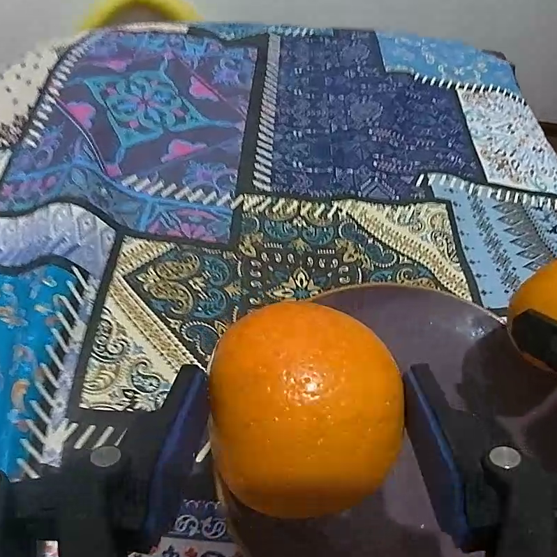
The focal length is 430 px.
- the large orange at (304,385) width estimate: 48 millimeters
